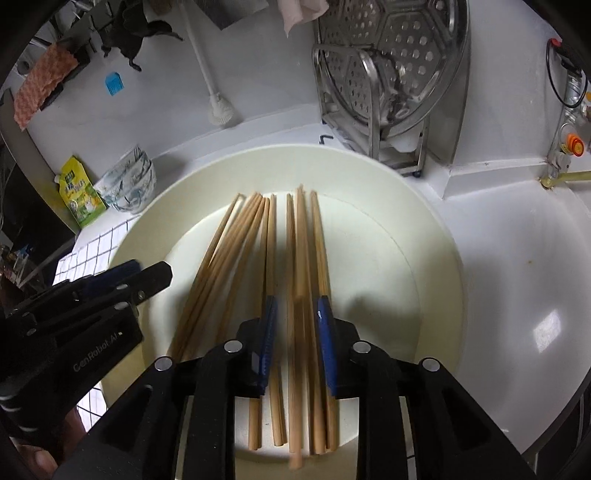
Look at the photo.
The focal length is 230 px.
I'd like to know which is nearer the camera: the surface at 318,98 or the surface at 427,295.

The surface at 427,295

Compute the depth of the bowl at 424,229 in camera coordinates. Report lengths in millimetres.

148 millimetres

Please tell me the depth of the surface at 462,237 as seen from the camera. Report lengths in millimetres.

207 millimetres

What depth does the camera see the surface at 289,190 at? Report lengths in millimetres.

249 millimetres

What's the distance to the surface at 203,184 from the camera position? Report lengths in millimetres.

232 millimetres

